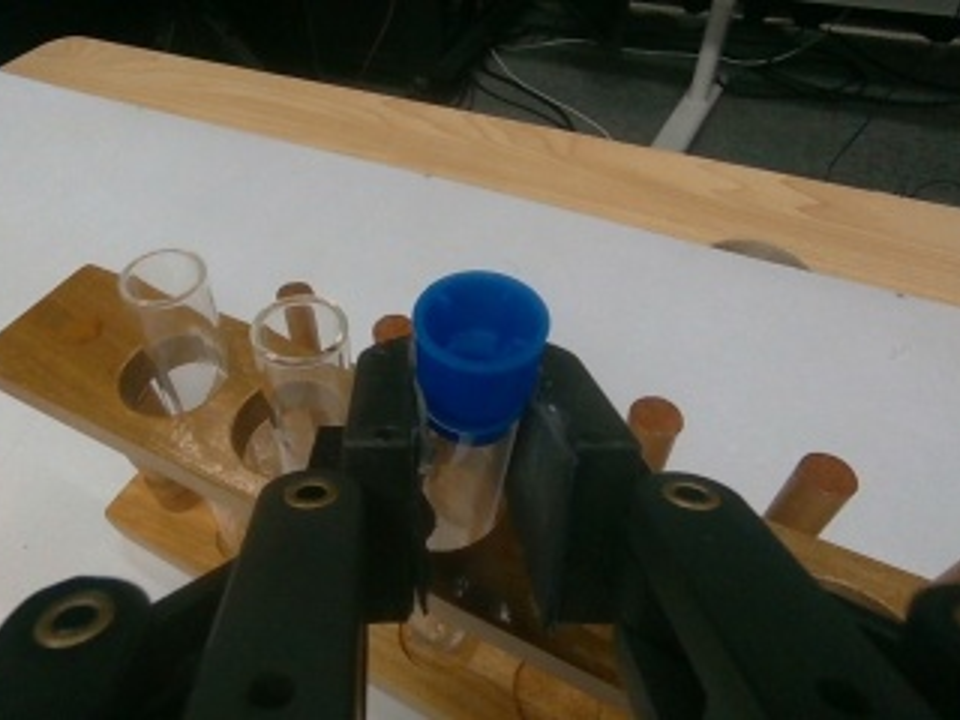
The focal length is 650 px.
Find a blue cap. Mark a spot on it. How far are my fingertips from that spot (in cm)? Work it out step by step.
Where the fingertips would meet: at (449, 397), depth ≈ 11.2 cm
Blue cap: at (481, 316), depth ≈ 7.7 cm
Ahead = object depth - fingertip depth = 7.7 - 11.2 = -3.5 cm
Right of the fingertips ≈ 0.1 cm
Down from the fingertips ≈ -1.2 cm
Straight-line distance = sqrt(ahead^2 + right^2 + down^2) = sqrt((-3.5)^2 + 0.1^2 + (-1.2)^2) = 3.7 cm
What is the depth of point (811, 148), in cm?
138.1
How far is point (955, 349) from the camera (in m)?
0.22
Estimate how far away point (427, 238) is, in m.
0.29
